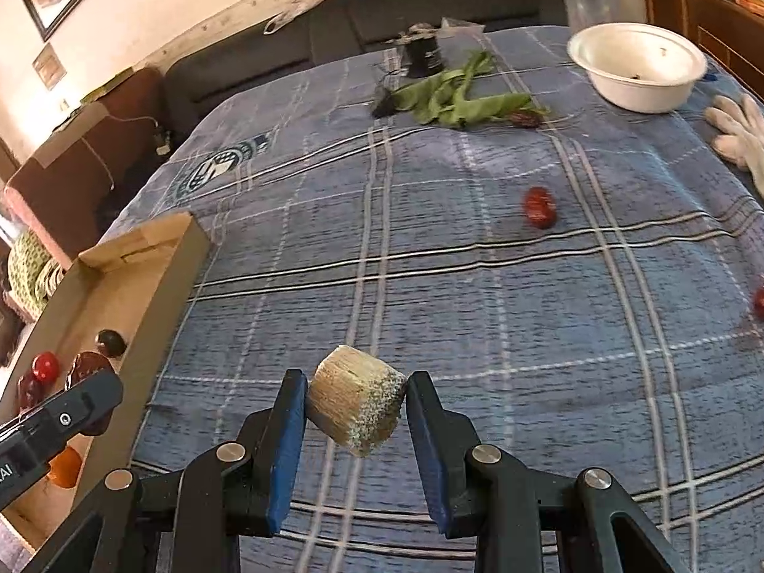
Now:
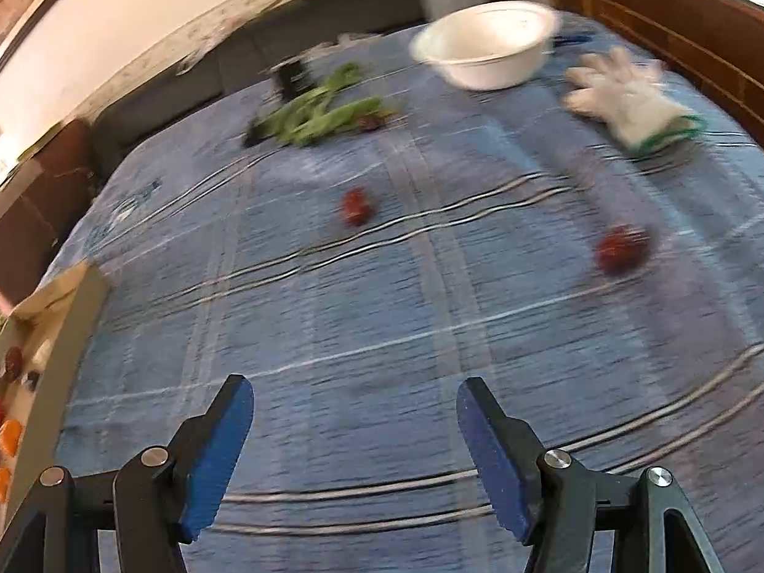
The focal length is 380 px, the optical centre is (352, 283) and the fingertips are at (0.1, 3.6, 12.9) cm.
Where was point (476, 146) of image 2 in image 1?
[645, 171]
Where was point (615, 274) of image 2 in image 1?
[762, 322]
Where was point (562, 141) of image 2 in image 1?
[720, 185]
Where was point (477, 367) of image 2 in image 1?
[667, 392]
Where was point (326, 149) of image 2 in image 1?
[484, 138]
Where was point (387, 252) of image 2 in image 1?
[577, 263]
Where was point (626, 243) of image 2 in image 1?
out of view
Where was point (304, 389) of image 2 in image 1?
[506, 400]
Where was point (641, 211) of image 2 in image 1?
out of view
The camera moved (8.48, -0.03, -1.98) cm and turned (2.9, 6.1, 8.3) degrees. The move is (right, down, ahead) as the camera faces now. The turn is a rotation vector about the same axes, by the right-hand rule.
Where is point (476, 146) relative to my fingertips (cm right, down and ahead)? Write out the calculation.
Match in image 1: (645, 171)
Lens distortion: too large to triangulate
Estimated depth ≈ 24.6 cm
Right of the camera ≈ 8.8 cm
Down from the camera ≈ -9.6 cm
Offset = (right, down, depth) − fingertips = (8.8, -9.6, 24.6) − (0.1, 3.6, 12.9) = (8.7, -13.2, 11.7) cm
Between the fingers? no
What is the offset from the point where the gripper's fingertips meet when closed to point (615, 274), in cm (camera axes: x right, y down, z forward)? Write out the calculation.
Match in image 1: (762, 322)
Lens distortion: too large to triangulate
Estimated depth ≈ 15.5 cm
Right of the camera ≈ 13.0 cm
Down from the camera ≈ -0.4 cm
Offset = (right, down, depth) − fingertips = (13.0, -0.4, 15.5) − (0.1, 3.6, 12.9) = (12.9, -4.0, 2.6) cm
Between the fingers? no
